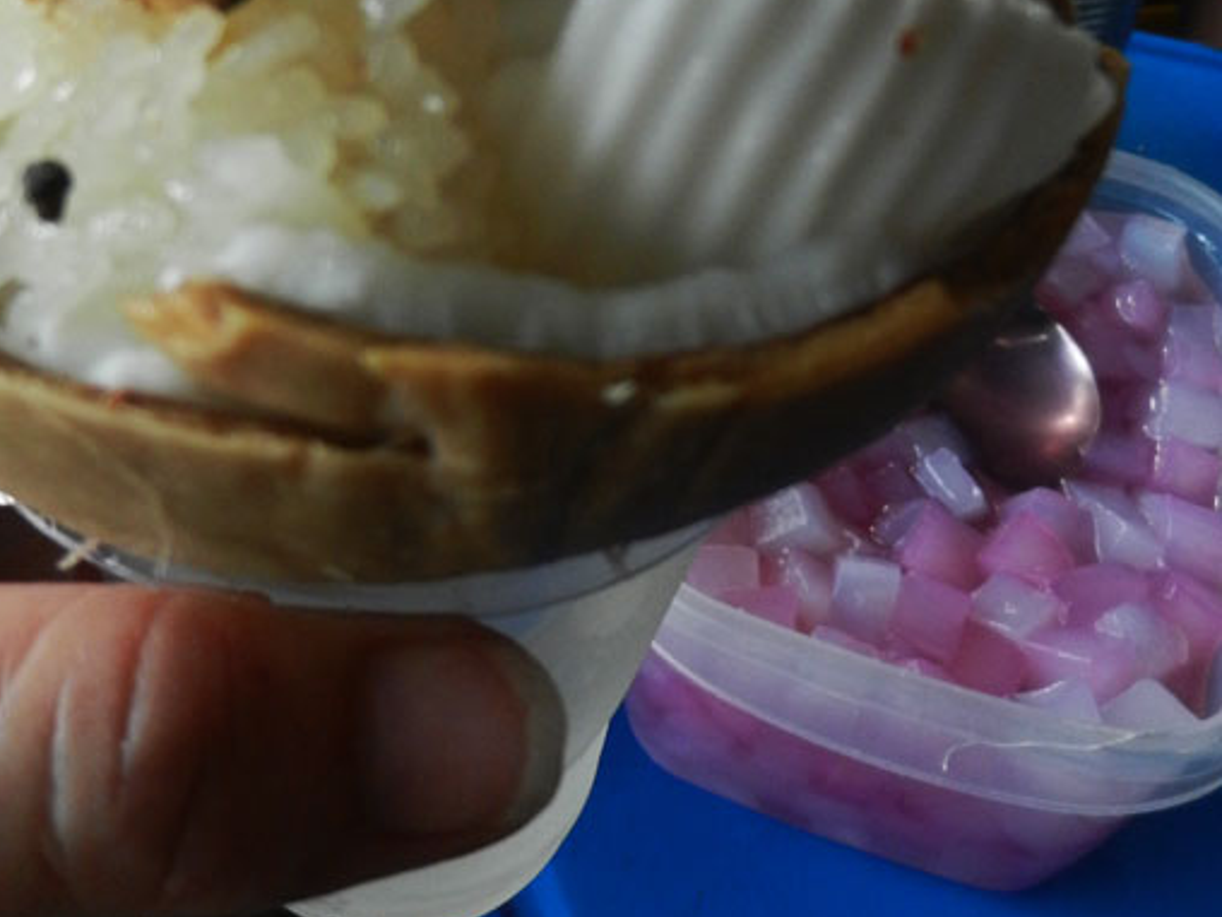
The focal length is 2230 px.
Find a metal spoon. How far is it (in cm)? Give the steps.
Location: (1028, 400)
Opposite edges: (1025, 484), (1030, 304)
Size in the image = √((1030 − 1025)² + (484 − 304)²) = 180 px
True size ≈ 3.2 cm
Depth = focal length × true size ÷ size in the image = 2230 × 3.2 ÷ 180 = 39.6 cm
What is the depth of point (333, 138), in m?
0.193
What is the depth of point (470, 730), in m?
0.229
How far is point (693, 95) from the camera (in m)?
0.196
